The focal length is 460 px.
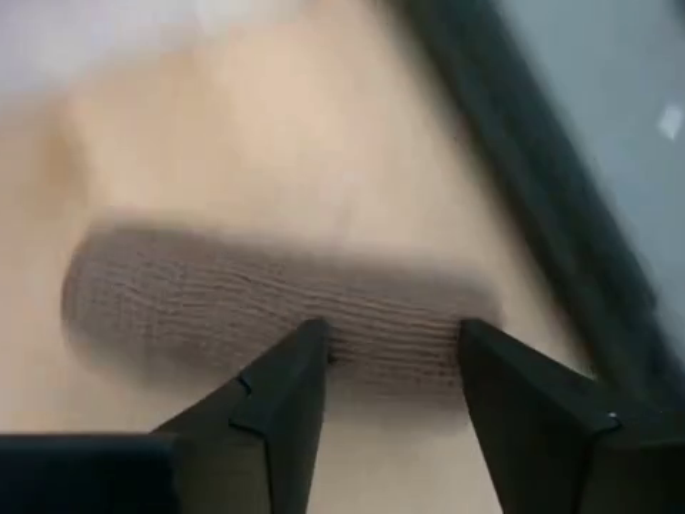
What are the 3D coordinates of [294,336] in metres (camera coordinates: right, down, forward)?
(-0.010, 0.016, 0.093)

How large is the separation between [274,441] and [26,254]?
9.5 centimetres

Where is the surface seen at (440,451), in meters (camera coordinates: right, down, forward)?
(0.025, 0.050, 0.117)

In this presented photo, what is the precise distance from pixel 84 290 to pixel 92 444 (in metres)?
0.090

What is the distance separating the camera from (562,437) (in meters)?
0.063

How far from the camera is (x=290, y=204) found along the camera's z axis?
12.3 centimetres

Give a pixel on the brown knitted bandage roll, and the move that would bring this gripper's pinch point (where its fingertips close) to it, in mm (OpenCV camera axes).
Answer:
(273, 306), offset (-28, -7, 3)

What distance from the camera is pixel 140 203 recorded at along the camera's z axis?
0.398 feet

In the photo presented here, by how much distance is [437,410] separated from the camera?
11.3cm

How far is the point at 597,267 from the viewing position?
4.80 inches

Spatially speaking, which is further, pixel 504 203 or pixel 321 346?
pixel 504 203

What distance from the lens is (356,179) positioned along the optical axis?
4.92 inches

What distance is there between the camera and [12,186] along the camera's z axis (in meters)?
0.120

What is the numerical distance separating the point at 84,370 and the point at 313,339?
0.064 metres

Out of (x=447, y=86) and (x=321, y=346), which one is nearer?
(x=321, y=346)

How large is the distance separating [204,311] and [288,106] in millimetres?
59

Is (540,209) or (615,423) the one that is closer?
(615,423)

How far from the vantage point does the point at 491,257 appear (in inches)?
4.87
